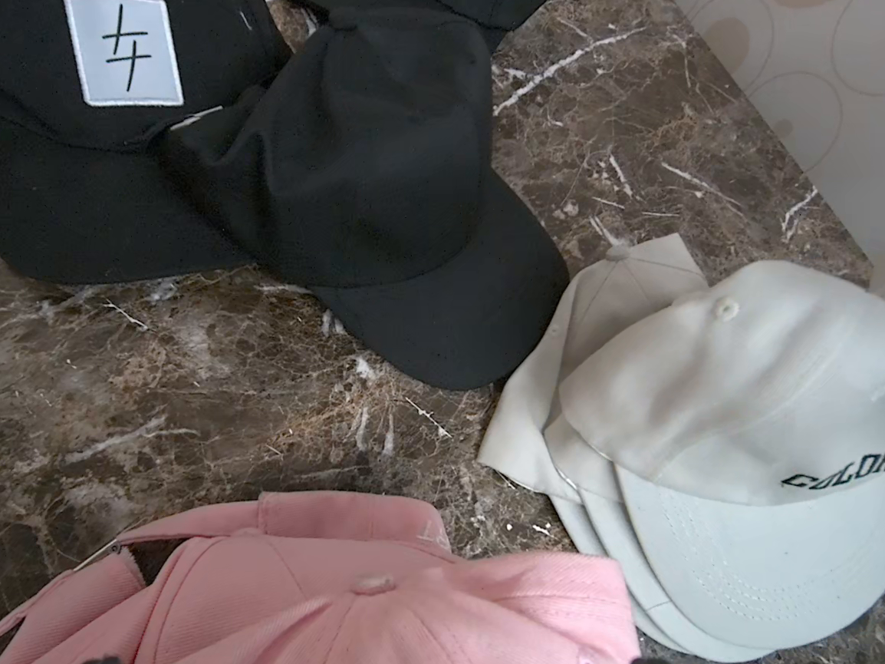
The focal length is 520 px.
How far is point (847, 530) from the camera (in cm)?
29.3
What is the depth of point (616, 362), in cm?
25.7
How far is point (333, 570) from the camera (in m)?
0.19
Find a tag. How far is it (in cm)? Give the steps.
Pixel: (116, 22)
Endpoints: (75, 58), (171, 40)
Size in pixels = sqrt((171 - 75)^2 + (58 - 40)^2) = 98 px
Actual size: about 4.9 cm
Distance = focal length * actual size / size in pixels = 520 * 4.9 / 98 = 26.0 cm
